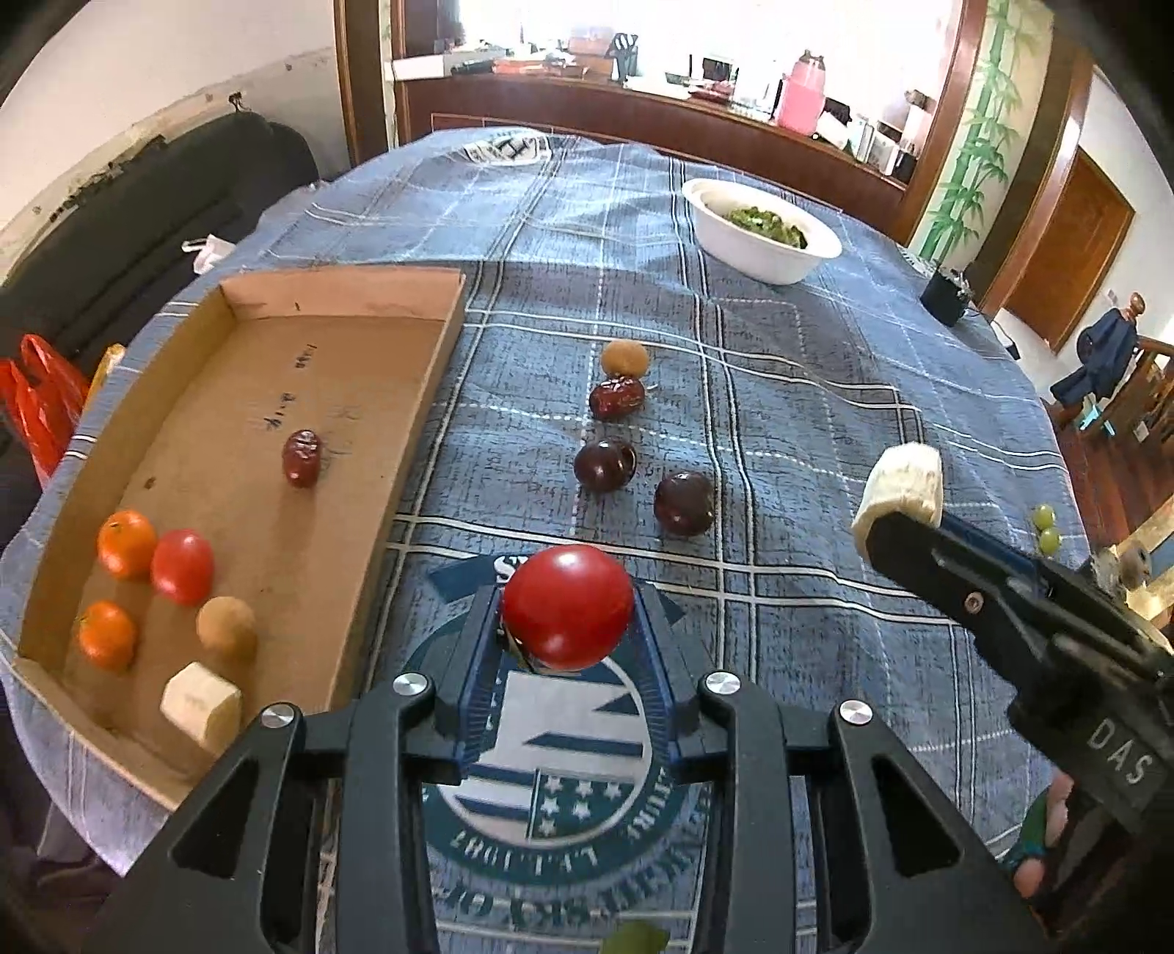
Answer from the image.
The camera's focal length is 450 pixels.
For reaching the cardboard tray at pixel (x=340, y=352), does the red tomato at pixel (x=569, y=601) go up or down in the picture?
up
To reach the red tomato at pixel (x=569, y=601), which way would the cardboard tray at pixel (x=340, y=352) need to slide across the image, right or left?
right
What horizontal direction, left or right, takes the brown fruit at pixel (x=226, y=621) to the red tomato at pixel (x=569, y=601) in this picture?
right
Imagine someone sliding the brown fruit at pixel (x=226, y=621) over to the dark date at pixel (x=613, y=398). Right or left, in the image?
right
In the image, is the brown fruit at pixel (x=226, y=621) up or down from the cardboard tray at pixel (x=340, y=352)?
down
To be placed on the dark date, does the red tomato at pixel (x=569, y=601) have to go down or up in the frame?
up
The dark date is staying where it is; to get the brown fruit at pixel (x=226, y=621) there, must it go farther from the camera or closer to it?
farther
